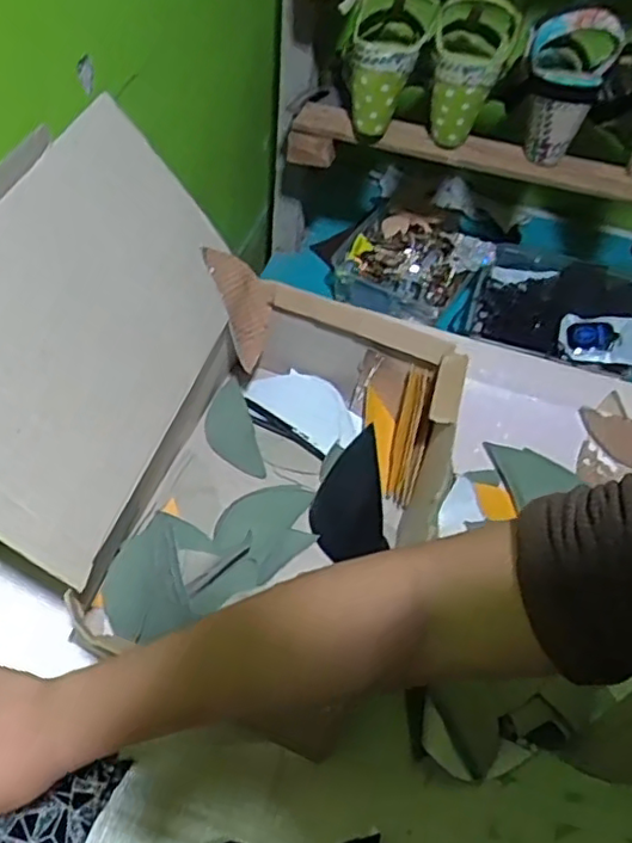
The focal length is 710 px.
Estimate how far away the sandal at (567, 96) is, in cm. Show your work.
Opposite edges: (605, 7), (527, 159)
Real span: about 16.4 cm
Span in the image = sqrt((605 - 527)^2 + (159 - 7)^2) = 171 px
Depth = focal length * real span / span in the image = 710 * 16.4 / 171 = 68.1 cm
